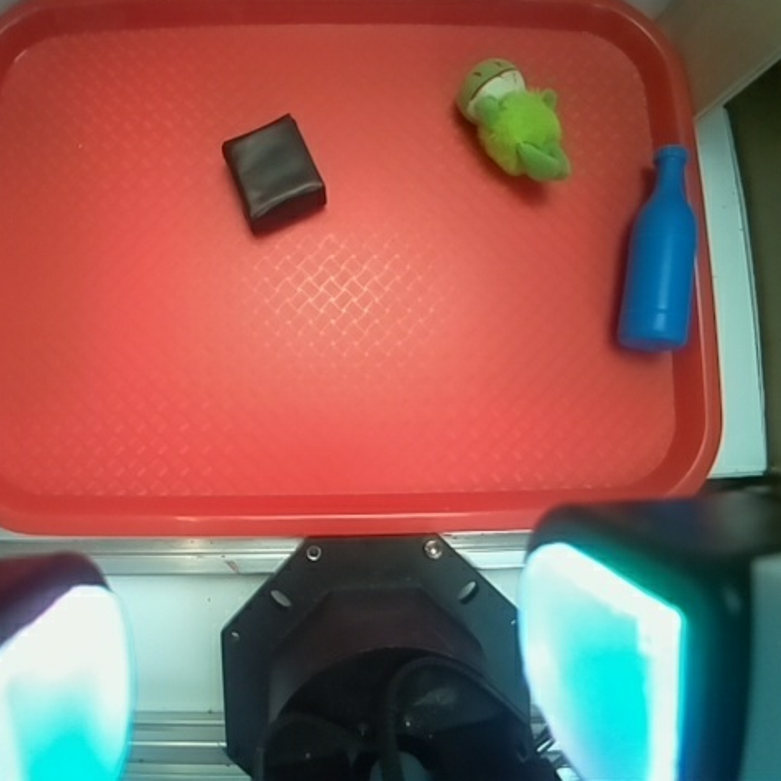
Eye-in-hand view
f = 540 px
If one sentence says the blue plastic bottle @ <656, 257> is not left of centre and another says the blue plastic bottle @ <656, 257> is not right of centre, which sentence is wrong, the second or the first? Return JSON. Answer: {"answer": "the second"}
In the camera image, the black rectangular block @ <272, 171> is present on which side of the green animal: right or left? Return JSON. Answer: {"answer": "left"}
After a left-right flip of the image, is the green animal to the left or right of the blue plastic bottle @ <656, 257>? Return JSON. Answer: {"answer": "right"}
If pixels are streamed from the bottom row upward, does the green animal arrive before the blue plastic bottle @ <656, 257>? Return JSON. Answer: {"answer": "no"}
